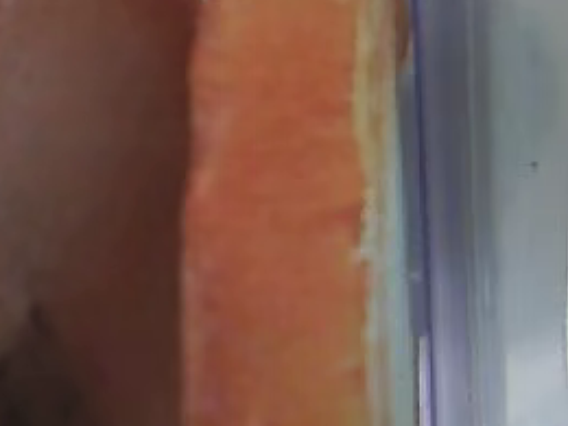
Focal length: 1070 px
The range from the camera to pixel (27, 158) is one hundred five millimetres.
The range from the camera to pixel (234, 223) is eighty-three millimetres.
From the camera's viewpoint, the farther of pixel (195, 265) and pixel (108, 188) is pixel (108, 188).
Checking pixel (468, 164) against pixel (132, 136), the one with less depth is pixel (132, 136).
